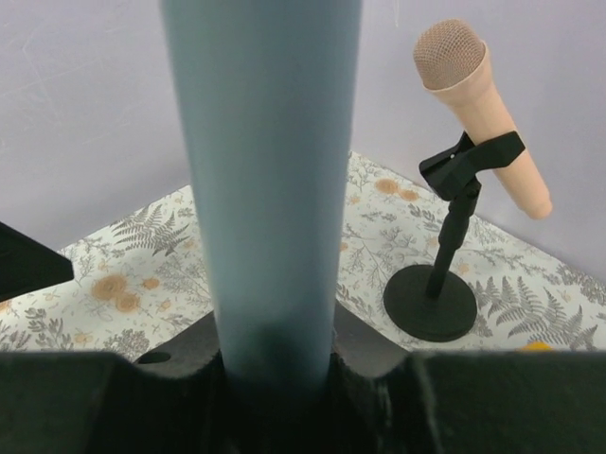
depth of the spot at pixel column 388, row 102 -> Maybe 65.2 cm.
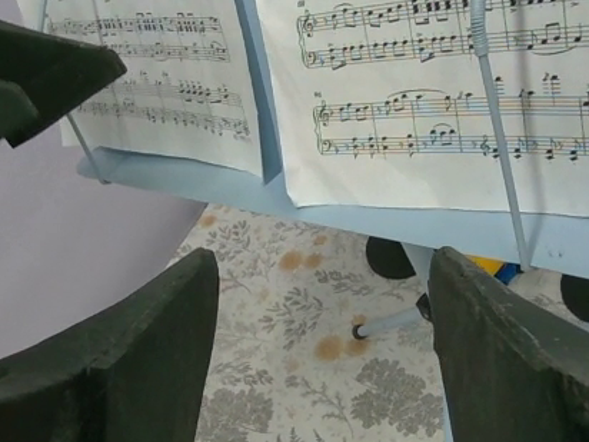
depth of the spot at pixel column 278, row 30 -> Maybe 27.4 cm.
